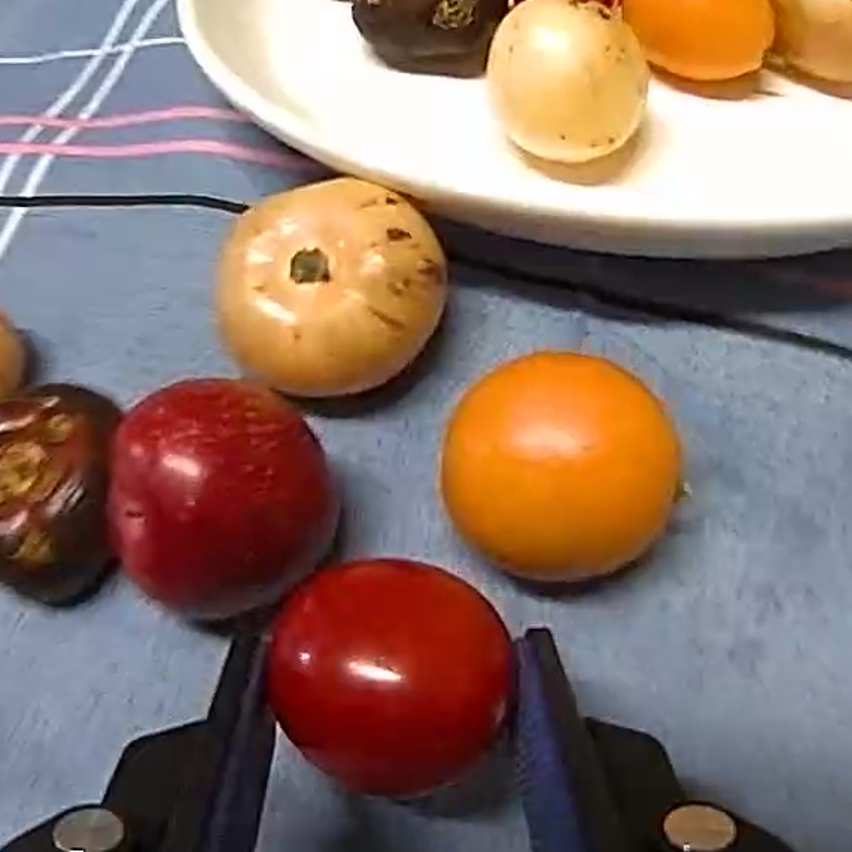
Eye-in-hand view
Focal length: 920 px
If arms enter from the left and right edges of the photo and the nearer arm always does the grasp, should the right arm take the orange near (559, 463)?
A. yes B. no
A

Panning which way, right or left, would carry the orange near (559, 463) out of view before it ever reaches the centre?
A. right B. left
B

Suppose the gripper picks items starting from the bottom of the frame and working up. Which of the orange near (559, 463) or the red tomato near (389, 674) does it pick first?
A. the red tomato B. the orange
A

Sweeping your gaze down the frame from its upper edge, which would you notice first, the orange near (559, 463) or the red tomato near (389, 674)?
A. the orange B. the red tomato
A

